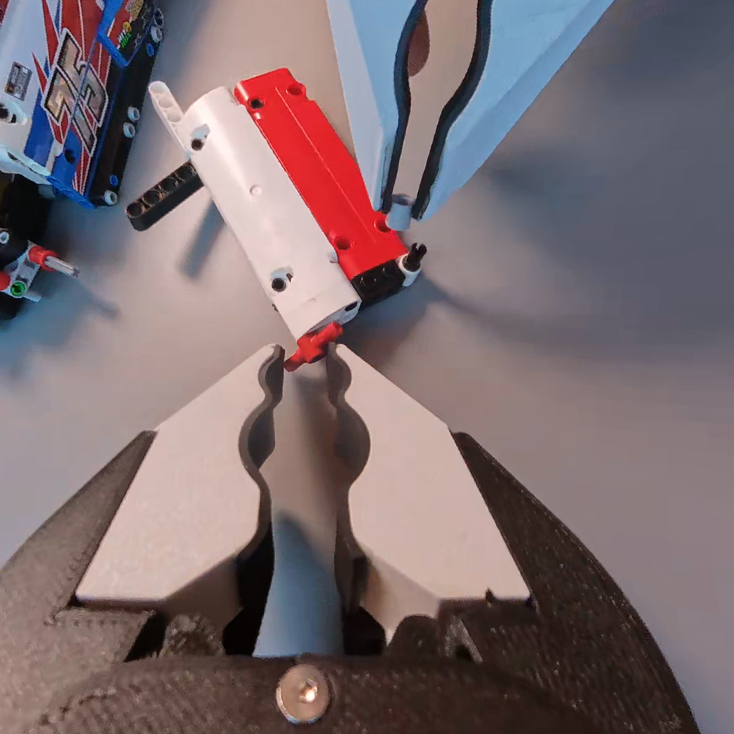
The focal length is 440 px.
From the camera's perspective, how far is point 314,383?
15.6 centimetres

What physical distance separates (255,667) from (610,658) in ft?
0.149

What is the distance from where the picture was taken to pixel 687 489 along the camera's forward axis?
5.30 inches

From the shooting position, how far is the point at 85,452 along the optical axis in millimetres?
162

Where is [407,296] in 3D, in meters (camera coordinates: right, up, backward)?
(0.011, 0.024, -0.158)

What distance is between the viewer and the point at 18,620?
0.172 ft

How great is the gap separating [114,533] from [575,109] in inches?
7.25

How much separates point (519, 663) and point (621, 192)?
0.146 m

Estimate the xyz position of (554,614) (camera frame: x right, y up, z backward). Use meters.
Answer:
(0.025, -0.035, -0.065)

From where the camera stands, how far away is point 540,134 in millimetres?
164

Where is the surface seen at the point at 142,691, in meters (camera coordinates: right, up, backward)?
(-0.026, -0.037, -0.045)

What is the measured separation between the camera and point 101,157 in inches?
7.23

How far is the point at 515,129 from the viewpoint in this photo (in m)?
0.166

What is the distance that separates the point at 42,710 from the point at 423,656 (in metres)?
0.045

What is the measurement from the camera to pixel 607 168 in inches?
6.24

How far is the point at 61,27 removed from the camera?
162 mm
